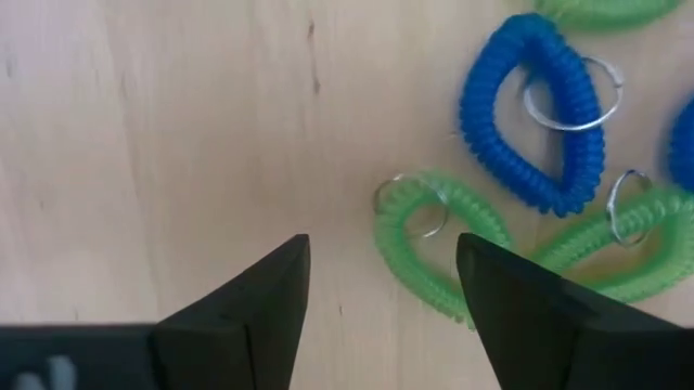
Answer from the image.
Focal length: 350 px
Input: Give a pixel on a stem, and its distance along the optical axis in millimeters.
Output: I don't see any stem in this image.
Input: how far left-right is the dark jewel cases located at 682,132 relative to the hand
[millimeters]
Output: I can't tell, because I don't see any dark jewel cases.
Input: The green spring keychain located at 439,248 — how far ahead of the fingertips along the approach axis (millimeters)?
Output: 15mm
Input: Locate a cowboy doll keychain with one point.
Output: I can't see the cowboy doll keychain here.
